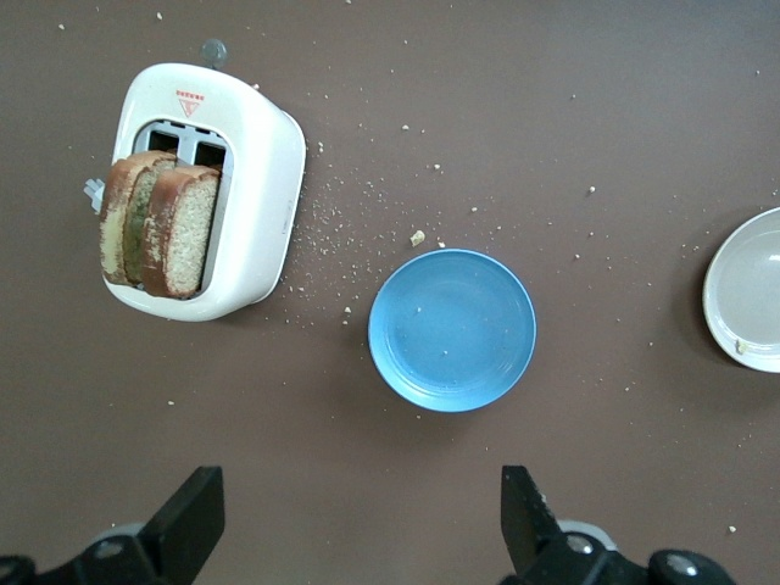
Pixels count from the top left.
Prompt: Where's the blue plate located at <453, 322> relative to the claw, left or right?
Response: right

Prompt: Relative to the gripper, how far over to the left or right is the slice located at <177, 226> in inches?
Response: left 6.0 inches

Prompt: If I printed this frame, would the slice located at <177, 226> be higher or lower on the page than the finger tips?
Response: higher

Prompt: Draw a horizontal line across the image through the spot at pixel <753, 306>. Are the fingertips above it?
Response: no

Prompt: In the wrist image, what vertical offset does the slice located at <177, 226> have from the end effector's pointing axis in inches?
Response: up 3.9 inches

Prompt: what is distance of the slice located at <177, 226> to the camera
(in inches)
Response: 13.8 inches

